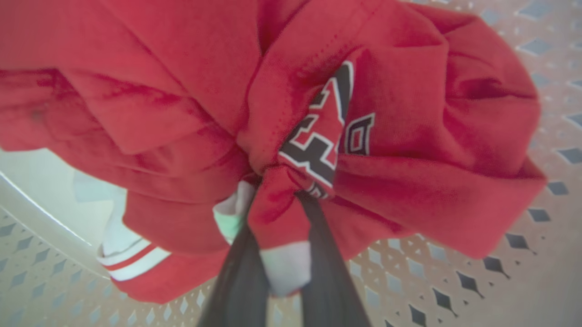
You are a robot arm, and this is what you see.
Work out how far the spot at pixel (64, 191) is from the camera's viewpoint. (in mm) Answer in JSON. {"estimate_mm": 148}
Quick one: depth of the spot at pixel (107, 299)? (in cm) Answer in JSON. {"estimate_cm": 14.7}
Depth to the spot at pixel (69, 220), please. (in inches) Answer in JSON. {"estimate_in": 5.9}
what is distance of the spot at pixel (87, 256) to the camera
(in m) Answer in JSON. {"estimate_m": 0.155}
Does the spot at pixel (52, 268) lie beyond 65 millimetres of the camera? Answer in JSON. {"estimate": true}
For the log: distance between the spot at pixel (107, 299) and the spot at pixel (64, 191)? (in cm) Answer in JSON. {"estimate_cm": 7.9}
